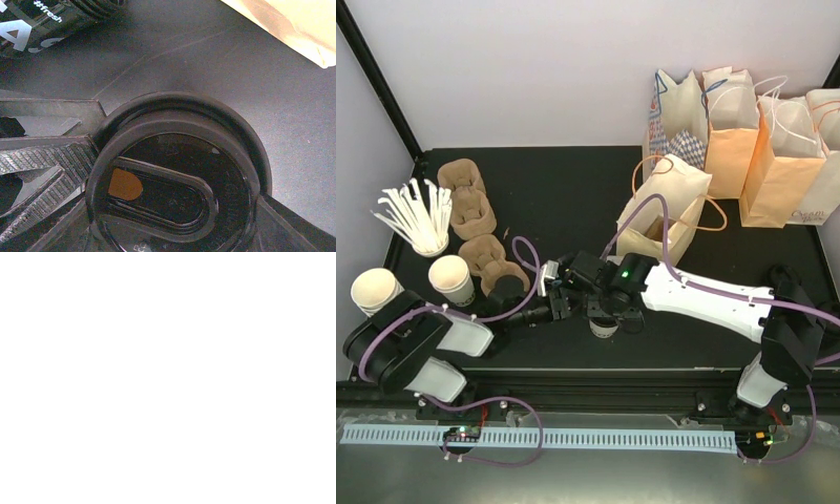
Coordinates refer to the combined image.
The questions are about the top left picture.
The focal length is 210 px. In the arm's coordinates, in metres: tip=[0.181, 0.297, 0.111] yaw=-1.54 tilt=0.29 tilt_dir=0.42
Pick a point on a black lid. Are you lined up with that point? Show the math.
Black lid: pixel (178, 179)
Where the gripper would land: (171, 198)
Offset right in the picture: about 0.003 m
Offset up in the picture: about 0.016 m
Picture right, in the arm's axes = (cos(yaw), sin(yaw)) = (cos(-1.54), sin(-1.54)) = (0.031, -1.000)
Picture up, in the arm's axes = (-sin(yaw), cos(yaw)) = (1.000, 0.031)
Move = offset right * picture right + offset up * picture up = 0.003 * (0.031, -1.000) + 0.016 * (1.000, 0.031) = (0.016, -0.003) m
New position = tip + move = (0.181, 0.297) + (0.016, -0.003) = (0.197, 0.294) m
Distance to move = sqrt(0.016^2 + (-0.003)^2) = 0.016 m
Lined up (within 0.02 m)? 0.016 < 0.02, so yes
